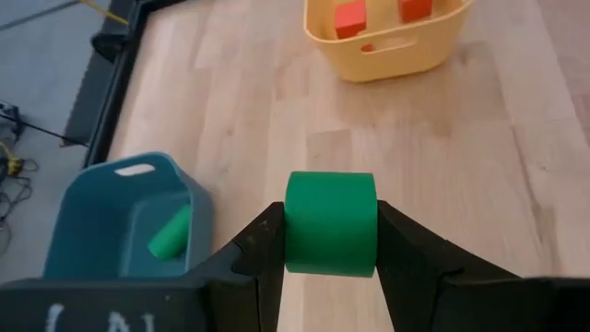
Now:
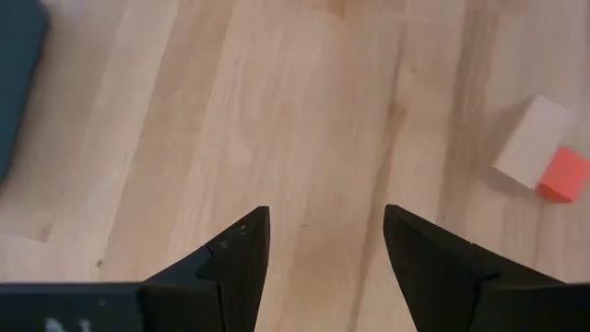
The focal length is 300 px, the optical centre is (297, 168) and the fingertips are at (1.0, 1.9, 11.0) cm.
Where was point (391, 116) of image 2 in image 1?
[539, 218]
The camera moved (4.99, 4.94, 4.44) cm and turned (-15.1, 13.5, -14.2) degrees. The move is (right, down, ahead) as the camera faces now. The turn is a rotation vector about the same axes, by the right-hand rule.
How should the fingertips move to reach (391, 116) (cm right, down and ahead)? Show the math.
Match in image 1: (539, 218)
Lens distortion: small
Corrected for the turn = (539, 218) rotated by (15.1, -13.5, 14.2) degrees = (428, 178)
Disparity in y = 178 - 116 = 62 px
Pixels from centre = 178 - 168 = 10 px
Depth = (focal length * move down - pixels from centre * move ahead) / disparity = (300 * 4.94 - 10 * 4.44) / 62 = (1482 - 44.4) / 62 = 1437.6 / 62 = 23.2 cm
Right of the camera = (x - centre x) * depth / focal length = (391 - 297) * 23.2 / 300 = 7.3 cm
Down from the camera = (y - centre y) * depth / focal length = (116 - 168) * 23.2 / 300 = -4.0 cm
Offset = (right, down, depth) - fingertips = (7.3, -4.0, 23.2) - (1.0, 1.9, 11.0) = (6.3, -5.9, 12.2) cm
Between the fingers? no
